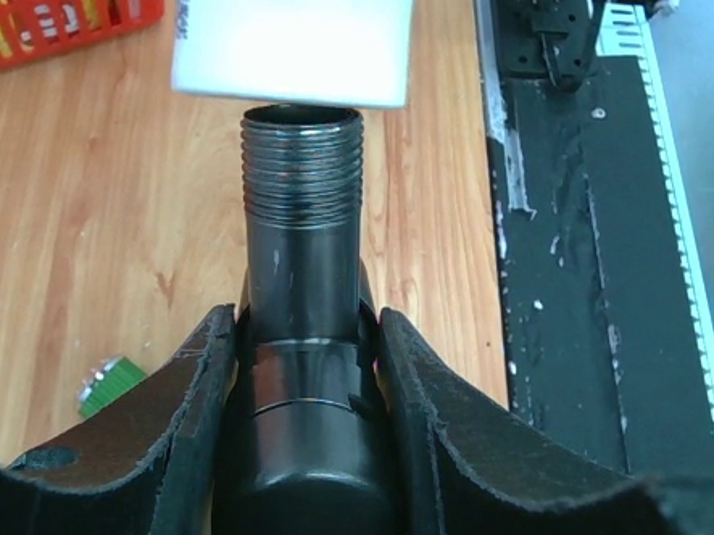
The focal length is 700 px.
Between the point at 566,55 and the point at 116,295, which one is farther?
the point at 566,55

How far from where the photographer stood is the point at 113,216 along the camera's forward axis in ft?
1.39

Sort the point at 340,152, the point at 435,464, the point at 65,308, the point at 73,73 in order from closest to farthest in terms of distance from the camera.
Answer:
1. the point at 435,464
2. the point at 340,152
3. the point at 65,308
4. the point at 73,73

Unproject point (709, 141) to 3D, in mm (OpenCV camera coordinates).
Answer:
(244, -88, 493)

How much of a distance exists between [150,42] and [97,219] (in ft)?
0.45

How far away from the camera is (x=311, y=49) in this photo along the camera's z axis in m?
0.09

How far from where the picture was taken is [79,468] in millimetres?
68

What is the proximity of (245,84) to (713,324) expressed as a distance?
42.3cm

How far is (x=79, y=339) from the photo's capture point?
395 millimetres

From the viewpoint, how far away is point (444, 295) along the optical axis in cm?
43.2

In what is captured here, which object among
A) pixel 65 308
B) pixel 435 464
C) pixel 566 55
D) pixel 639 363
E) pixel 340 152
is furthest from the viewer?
pixel 566 55

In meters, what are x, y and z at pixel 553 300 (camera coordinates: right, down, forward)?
(0.120, 0.020, 0.437)

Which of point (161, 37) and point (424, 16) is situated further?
point (424, 16)

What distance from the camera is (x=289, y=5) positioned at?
9.3 centimetres

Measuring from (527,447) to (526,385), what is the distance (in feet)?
1.13

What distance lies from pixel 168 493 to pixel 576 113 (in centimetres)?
47.0

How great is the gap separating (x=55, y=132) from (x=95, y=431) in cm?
40.7

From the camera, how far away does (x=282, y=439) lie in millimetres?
95

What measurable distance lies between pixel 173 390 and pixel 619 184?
0.43m

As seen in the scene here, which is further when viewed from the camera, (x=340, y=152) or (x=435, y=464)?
(x=340, y=152)

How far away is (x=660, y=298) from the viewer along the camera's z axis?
17.44 inches

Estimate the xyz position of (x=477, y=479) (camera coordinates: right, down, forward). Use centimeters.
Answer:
(1.1, 2.0, 6.7)

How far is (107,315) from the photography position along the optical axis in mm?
402
